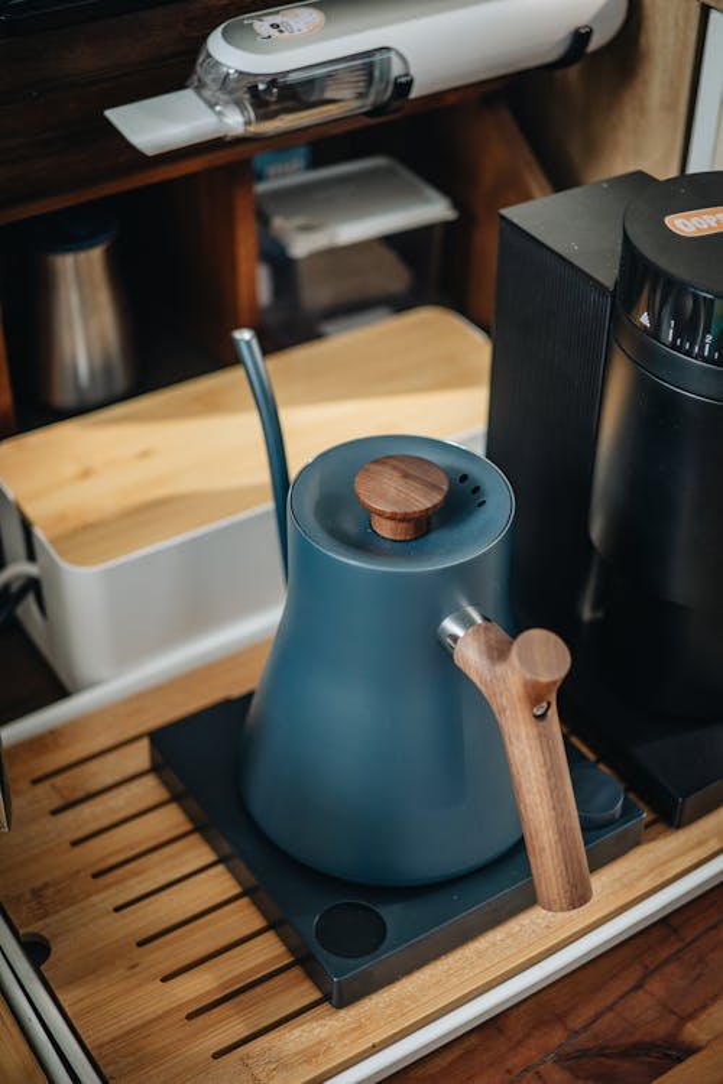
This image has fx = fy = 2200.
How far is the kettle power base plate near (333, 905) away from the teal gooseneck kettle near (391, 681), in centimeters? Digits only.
13.2
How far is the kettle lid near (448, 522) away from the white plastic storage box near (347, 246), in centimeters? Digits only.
51.5
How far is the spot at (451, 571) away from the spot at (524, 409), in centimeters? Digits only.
21.7
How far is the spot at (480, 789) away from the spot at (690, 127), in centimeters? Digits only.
44.6
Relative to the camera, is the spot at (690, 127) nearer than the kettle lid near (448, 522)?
Nope.
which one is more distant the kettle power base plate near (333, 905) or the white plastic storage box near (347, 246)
white plastic storage box
